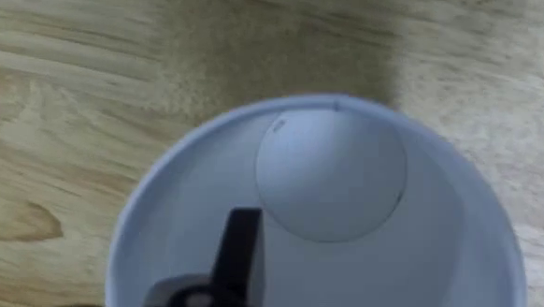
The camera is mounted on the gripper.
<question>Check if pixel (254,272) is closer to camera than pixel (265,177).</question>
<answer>yes</answer>
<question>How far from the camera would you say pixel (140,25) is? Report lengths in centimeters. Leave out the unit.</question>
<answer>27.2</answer>
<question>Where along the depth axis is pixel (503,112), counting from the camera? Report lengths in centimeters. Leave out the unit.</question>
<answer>26.3</answer>
